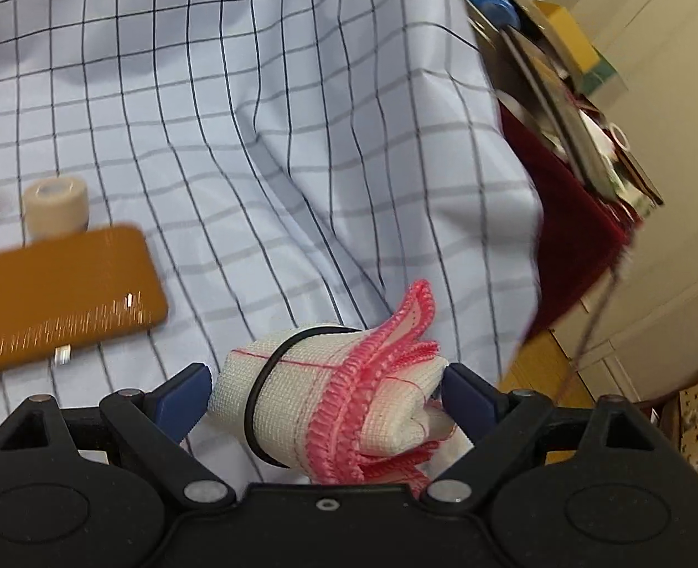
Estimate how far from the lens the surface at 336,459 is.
Approx. 4.0 inches

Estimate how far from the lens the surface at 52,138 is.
Approx. 10.5 inches

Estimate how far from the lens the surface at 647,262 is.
Approx. 43.1 inches

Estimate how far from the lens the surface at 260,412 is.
Approx. 4.7 inches

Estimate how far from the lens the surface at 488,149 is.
Approx. 9.2 inches

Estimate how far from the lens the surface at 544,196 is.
Approx. 9.4 inches

